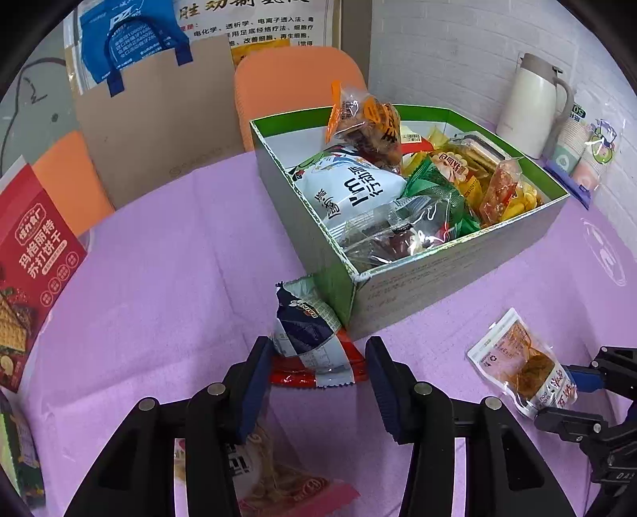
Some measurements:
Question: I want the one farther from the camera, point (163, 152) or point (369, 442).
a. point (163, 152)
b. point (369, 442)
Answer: a. point (163, 152)

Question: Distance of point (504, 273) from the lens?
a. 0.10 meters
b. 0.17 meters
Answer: b. 0.17 meters

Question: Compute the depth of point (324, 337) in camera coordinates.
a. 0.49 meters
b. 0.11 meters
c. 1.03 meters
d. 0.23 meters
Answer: b. 0.11 meters

